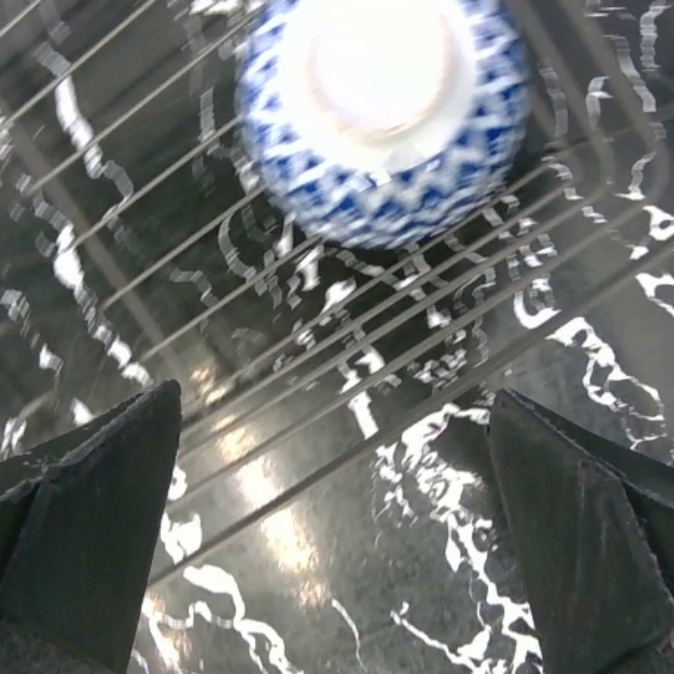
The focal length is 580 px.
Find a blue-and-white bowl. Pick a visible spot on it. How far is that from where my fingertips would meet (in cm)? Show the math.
Where the fingertips would meet: at (329, 401), depth: about 14.9 cm
Blue-and-white bowl: at (384, 73), depth: about 18.5 cm
Forward = object depth - fingertip depth = 18.5 - 14.9 = 3.6 cm
Right of the fingertips: about 1.7 cm
Down from the fingertips: about -10.1 cm
Distance = sqrt(forward^2 + right^2 + down^2) = sqrt(3.6^2 + 1.7^2 + (-10.1)^2) = 10.9 cm
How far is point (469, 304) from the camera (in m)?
0.271
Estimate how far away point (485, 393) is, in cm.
27.8
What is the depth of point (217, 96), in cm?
26.7
